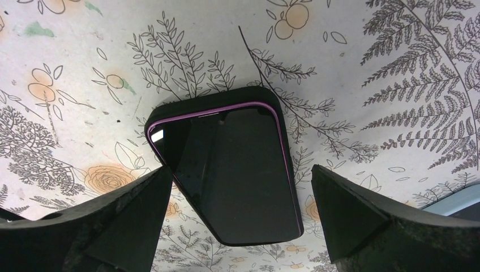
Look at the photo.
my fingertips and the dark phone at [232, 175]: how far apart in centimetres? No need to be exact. around 1 cm
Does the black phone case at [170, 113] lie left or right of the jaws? left
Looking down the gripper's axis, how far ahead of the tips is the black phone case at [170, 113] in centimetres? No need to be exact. around 1 cm
